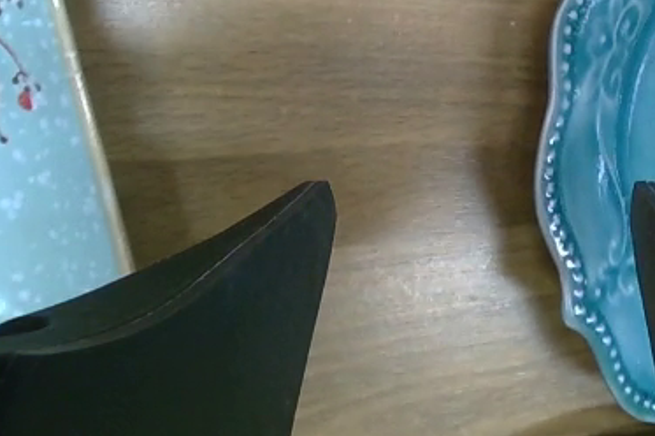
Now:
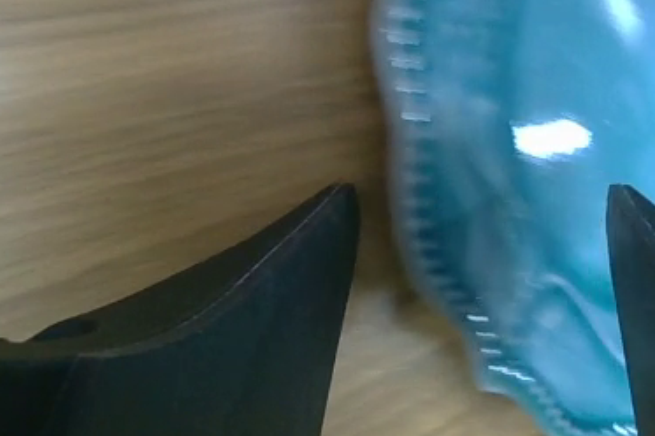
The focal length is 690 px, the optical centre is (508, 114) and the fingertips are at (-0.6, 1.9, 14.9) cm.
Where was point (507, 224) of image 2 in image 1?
[611, 201]
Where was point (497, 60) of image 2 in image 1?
[624, 78]
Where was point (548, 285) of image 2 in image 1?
[632, 263]
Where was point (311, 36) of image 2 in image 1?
[498, 27]
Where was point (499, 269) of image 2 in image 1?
[598, 233]
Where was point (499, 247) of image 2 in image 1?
[602, 216]
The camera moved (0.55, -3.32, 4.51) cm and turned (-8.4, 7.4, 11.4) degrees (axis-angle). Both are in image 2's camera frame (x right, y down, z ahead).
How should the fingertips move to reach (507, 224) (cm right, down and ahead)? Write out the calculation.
Match in image 1: (611, 201)
Lens distortion: small
Without the rotation = (611, 201) rotated by (8.4, -7.4, -11.4) degrees = (526, 87)
Disparity in y = 87 - 224 = -137 px
Pixels from centre = 87 - 114 = -27 px
Depth = (focal length * move down - pixels from centre * move ahead) / disparity = (690 * (-3.32) - (-27) * 4.51) / (-137) = (-2290.8 - (-121.77)) / (-137) = -2169.03 / (-137) = 15.8 cm
Right of the camera = (x - centre x) * depth / focal length = (507 - 508) * 15.8 / 690 = 0.0 cm
Down from the camera = (y - centre y) * depth / focal length = (224 - 114) * 15.8 / 690 = 2.5 cm
Offset = (right, down, depth) - fingertips = (0.0, 2.5, 15.8) - (-0.6, 1.9, 14.9) = (0.6, 0.6, 0.9) cm
Between the fingers? maybe
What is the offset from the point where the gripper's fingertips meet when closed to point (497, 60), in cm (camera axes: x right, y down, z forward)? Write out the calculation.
Match in image 1: (624, 78)
Lens distortion: small
Without the rotation = (624, 78) rotated by (8.4, -7.4, -11.4) degrees = (516, -37)
Disparity in y = -37 - 60 = -97 px
Pixels from centre = -37 - 114 = -151 px
Depth = (focal length * move down - pixels from centre * move ahead) / disparity = (690 * (-3.32) - (-151) * 4.51) / (-97) = (-2290.8 - (-681.01)) / (-97) = -1609.79 / (-97) = 16.6 cm
Right of the camera = (x - centre x) * depth / focal length = (497 - 508) * 16.6 / 690 = -0.3 cm
Down from the camera = (y - centre y) * depth / focal length = (60 - 114) * 16.6 / 690 = -1.3 cm
Offset = (right, down, depth) - fingertips = (-0.3, -1.3, 16.6) - (-0.6, 1.9, 14.9) = (0.3, -3.2, 1.7) cm
Between the fingers? no
